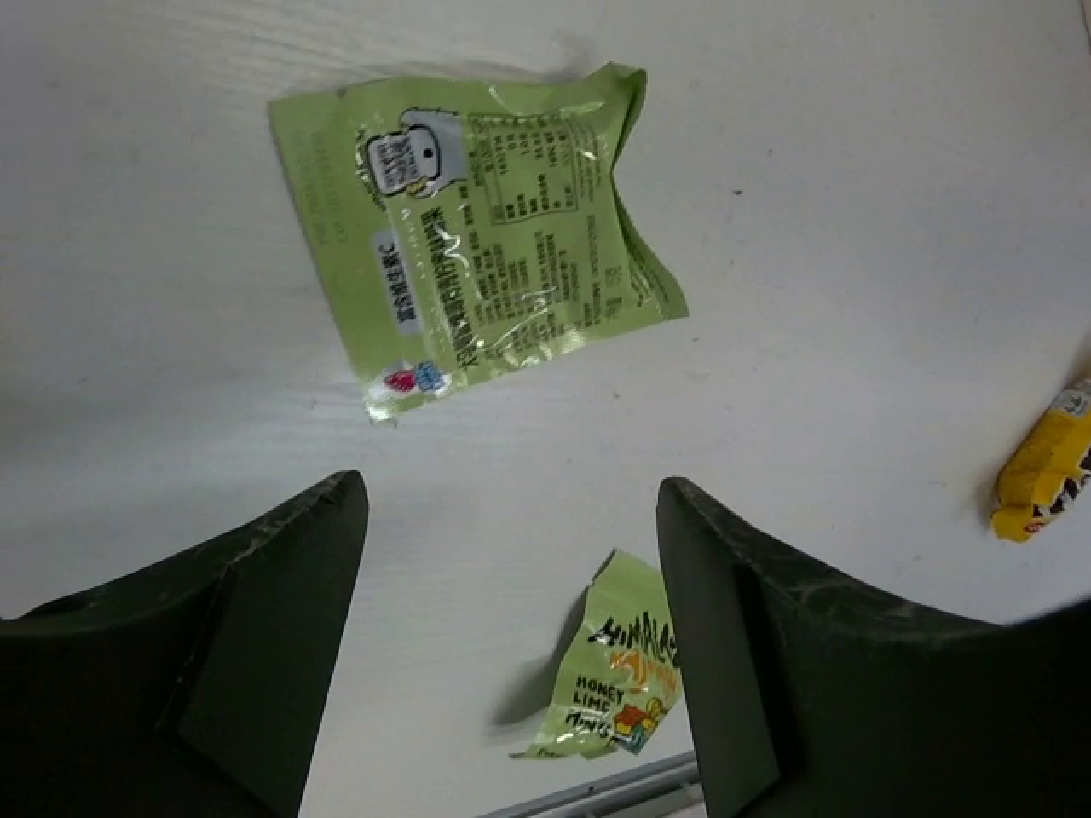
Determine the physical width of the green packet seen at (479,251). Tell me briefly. Best guess: 82 millimetres.
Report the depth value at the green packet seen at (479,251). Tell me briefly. The depth is 191 millimetres.
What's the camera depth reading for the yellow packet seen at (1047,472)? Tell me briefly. 379 millimetres from the camera.
